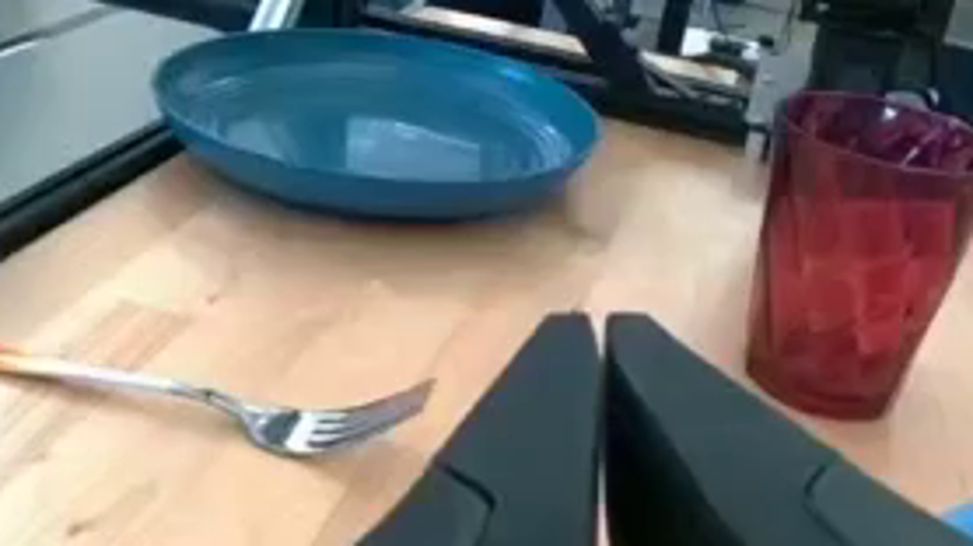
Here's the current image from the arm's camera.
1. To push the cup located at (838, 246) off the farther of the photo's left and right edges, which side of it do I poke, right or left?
Right.
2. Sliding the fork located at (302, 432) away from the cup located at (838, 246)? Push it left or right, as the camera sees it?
Left.
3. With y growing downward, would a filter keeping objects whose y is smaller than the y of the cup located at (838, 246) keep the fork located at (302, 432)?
No.
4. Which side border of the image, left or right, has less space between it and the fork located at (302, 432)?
Left.
